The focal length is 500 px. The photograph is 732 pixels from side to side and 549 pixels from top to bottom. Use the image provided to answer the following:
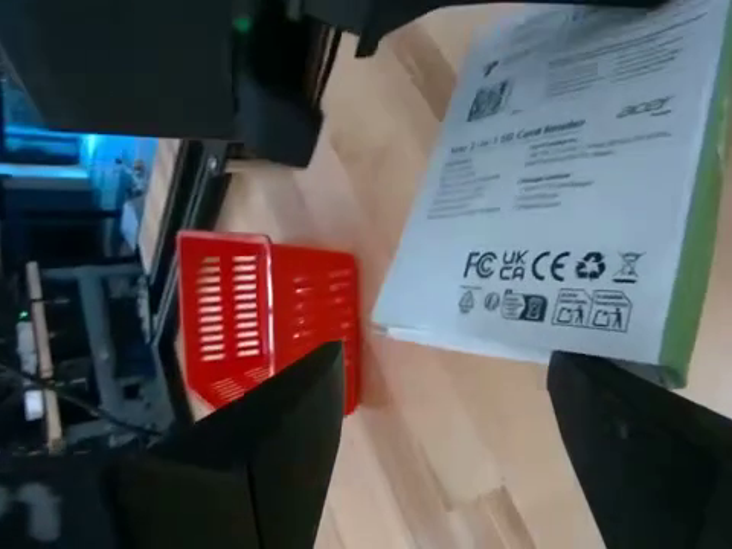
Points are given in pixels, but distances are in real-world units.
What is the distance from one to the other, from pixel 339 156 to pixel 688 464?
26.6 cm

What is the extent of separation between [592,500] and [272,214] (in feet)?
1.088

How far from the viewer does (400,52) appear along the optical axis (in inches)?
9.83

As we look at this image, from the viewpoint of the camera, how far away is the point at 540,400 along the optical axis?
18.9 centimetres

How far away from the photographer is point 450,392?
23.0 cm

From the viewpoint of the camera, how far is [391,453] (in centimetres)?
27.1

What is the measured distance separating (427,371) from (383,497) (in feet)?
0.292

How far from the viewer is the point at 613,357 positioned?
0.093 meters

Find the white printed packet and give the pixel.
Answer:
[571, 182]

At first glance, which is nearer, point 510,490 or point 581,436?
point 581,436

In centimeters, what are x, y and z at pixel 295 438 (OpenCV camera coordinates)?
(-1.0, 2.4, 7.3)

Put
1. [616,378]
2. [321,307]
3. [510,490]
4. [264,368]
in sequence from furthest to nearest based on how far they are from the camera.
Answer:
1. [264,368]
2. [321,307]
3. [510,490]
4. [616,378]

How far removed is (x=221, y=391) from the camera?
1.178 feet

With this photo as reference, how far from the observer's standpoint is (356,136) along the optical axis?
0.938 feet

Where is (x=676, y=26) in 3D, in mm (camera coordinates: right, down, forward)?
(75, -60, 112)

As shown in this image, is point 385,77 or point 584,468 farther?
point 385,77

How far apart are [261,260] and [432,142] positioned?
18.1 centimetres

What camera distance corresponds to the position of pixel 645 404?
0.232 ft
